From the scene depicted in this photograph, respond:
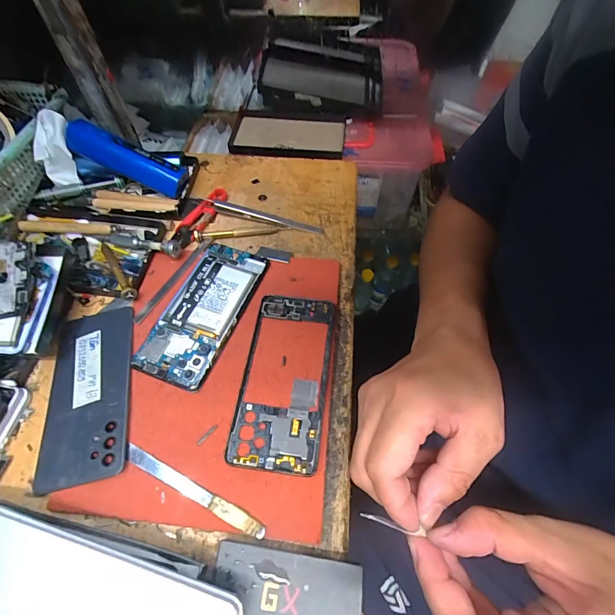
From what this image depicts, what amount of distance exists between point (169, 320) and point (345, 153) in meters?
0.357

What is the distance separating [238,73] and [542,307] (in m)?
0.713

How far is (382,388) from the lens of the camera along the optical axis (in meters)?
0.211

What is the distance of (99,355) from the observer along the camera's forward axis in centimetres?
31.5

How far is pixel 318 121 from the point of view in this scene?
1.780 feet

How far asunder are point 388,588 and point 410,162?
1.739 ft

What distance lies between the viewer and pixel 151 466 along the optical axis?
10.55 inches

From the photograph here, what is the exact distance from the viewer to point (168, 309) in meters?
0.332

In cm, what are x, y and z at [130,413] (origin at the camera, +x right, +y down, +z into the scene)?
(-14.8, 8.9, 28.9)

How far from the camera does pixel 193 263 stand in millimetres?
369

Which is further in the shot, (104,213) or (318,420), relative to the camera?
(104,213)

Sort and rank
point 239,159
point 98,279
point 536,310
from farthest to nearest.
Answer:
point 239,159
point 98,279
point 536,310

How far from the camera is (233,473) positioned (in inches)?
10.45

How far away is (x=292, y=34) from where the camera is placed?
0.550 meters

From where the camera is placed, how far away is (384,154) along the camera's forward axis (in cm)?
51.3

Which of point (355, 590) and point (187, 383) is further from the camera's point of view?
point (187, 383)

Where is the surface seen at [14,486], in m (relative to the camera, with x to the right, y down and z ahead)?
(-0.224, 0.137, 0.264)

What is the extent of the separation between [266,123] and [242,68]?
9.62 inches

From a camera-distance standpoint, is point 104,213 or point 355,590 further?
point 104,213

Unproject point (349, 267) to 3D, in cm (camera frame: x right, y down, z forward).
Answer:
(4.6, -4.4, 37.5)

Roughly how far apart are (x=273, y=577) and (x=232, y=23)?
897 millimetres

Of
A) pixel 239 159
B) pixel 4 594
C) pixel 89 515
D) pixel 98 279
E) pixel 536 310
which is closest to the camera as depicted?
pixel 4 594

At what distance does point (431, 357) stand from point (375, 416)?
0.174 feet
